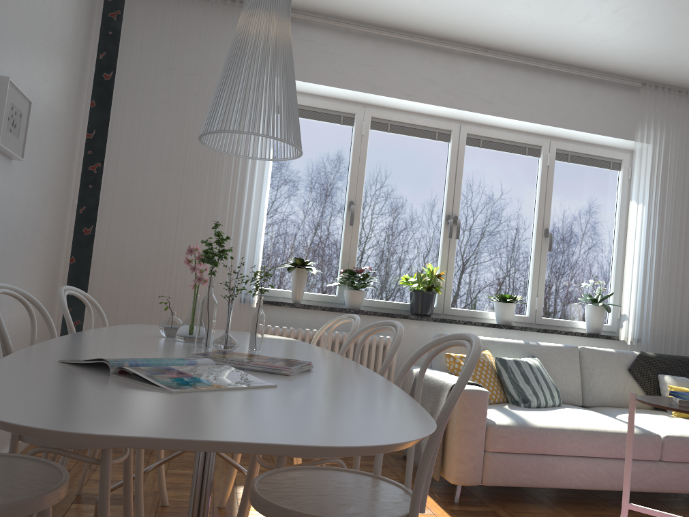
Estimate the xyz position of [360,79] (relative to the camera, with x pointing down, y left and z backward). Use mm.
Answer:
(-1251, -114, -4248)

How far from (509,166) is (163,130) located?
8.52 ft

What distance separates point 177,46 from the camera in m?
3.90

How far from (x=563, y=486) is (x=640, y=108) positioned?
2979 millimetres

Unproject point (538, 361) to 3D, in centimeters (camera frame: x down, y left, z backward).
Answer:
(66, -125, -387)

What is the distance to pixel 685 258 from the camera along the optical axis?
464cm

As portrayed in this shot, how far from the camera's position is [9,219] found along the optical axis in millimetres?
2716

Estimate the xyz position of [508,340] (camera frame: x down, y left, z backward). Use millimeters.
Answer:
(548, -1100, -4052)

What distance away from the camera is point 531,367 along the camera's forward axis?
3.72m

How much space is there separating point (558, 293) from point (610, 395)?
3.15 ft

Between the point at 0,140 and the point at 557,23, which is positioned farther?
the point at 557,23

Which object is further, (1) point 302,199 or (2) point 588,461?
(1) point 302,199

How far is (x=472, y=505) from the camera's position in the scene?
10.2 ft

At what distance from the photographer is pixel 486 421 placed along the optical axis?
3.11 m

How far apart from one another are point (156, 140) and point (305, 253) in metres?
1.26

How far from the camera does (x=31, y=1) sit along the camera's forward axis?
2.68 meters

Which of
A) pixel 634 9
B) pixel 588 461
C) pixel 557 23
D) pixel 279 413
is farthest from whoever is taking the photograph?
pixel 557 23

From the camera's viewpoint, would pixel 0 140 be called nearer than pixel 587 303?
Yes

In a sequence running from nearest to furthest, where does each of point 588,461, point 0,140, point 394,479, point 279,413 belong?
1. point 279,413
2. point 0,140
3. point 588,461
4. point 394,479

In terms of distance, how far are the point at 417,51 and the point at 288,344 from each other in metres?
2.73

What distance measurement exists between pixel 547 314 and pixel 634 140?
1.50 meters

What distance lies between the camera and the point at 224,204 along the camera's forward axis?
12.8 ft

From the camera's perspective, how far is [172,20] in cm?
390
